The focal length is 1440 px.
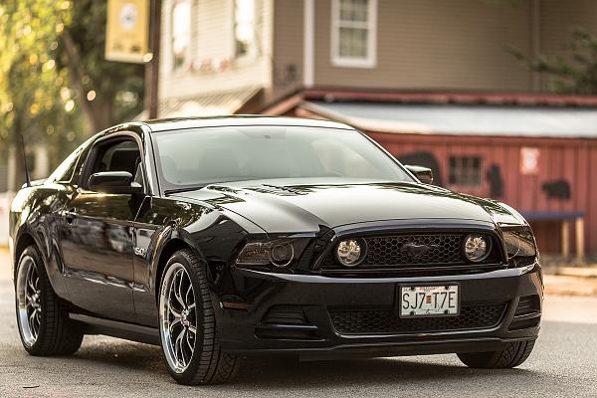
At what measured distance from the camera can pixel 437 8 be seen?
106ft

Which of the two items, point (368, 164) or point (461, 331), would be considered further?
point (368, 164)

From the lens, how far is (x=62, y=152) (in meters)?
65.9

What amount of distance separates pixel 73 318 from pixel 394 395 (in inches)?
118

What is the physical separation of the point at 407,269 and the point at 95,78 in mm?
31652

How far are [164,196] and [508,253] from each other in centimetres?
204

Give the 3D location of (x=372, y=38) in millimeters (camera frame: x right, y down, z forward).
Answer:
(1615, -3502, 31469)

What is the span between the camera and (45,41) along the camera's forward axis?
3447cm

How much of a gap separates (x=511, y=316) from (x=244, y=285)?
157 cm

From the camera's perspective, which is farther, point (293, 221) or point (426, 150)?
point (426, 150)

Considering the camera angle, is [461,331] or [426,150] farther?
[426,150]

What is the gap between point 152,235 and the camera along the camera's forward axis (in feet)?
27.1

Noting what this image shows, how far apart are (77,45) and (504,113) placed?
48.5 ft

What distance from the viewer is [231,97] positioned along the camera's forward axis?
31.7m

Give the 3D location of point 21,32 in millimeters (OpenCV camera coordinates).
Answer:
(-6458, -3884, 33656)

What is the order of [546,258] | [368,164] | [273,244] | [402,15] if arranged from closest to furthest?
1. [273,244]
2. [368,164]
3. [546,258]
4. [402,15]

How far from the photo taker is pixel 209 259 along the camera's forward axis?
760cm

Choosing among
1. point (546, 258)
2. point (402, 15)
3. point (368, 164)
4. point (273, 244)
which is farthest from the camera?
point (402, 15)

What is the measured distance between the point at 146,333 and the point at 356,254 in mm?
1603

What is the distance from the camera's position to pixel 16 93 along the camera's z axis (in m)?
38.6

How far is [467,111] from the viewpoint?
85.8ft

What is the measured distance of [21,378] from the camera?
8539 millimetres

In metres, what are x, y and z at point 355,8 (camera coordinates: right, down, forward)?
(1.25, -4.15, 31.47)
